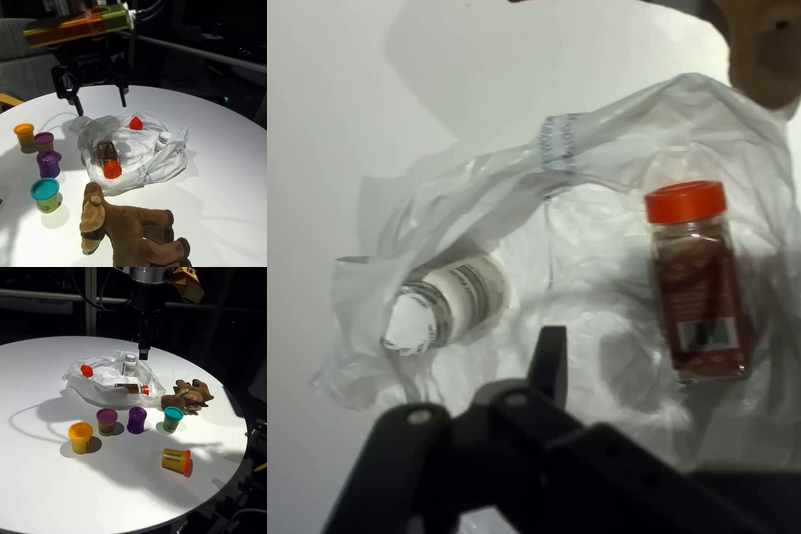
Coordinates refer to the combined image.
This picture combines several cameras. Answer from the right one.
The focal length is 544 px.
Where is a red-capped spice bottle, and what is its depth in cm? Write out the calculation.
Position in the image: (702, 297)
Edges: (677, 184), (716, 379)
Span in the image = √((716 − 677)² + (379 − 184)²) = 199 px
True span ≈ 10.8 cm
Depth = focal length × true span ÷ span in the image = 544 × 10.8 ÷ 199 = 29.5 cm
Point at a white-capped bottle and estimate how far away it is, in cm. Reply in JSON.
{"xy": [465, 292], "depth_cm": 30.9}
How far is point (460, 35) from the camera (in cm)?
33.0
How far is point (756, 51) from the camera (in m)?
0.253
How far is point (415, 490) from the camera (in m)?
0.088
